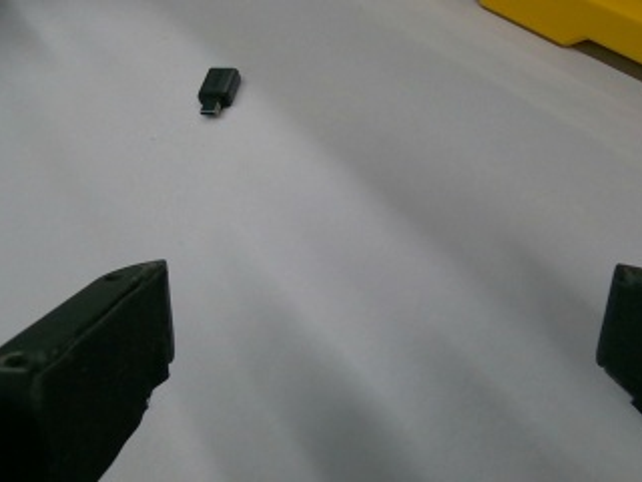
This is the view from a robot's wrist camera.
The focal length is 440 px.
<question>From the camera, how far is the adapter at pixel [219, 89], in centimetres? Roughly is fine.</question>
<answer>Approx. 19 centimetres</answer>
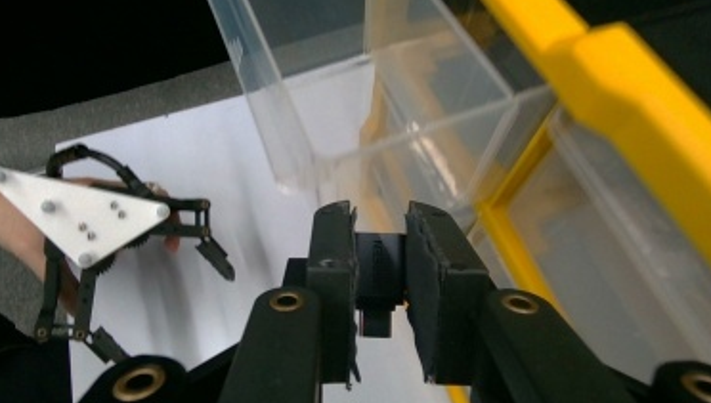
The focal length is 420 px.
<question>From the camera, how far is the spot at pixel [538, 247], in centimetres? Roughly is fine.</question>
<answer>Approx. 18 centimetres</answer>
